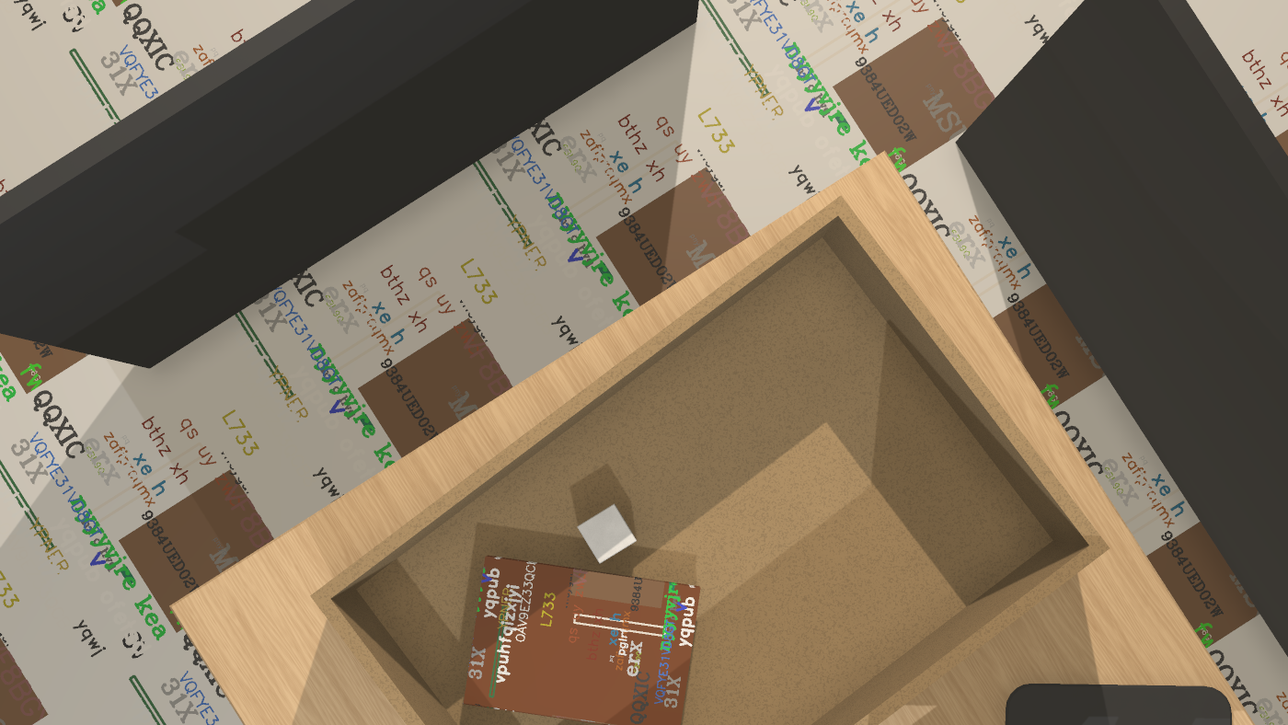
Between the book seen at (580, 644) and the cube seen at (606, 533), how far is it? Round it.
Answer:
Around 0.1 meters.
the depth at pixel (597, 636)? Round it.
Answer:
Pixel (597, 636) sits about 2.6 meters away.
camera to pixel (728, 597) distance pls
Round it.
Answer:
Close to 2.7 meters.
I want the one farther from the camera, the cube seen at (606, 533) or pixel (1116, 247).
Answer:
It's pixel (1116, 247).
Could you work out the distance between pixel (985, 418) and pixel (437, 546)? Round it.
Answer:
My estimate is 0.6 meters.
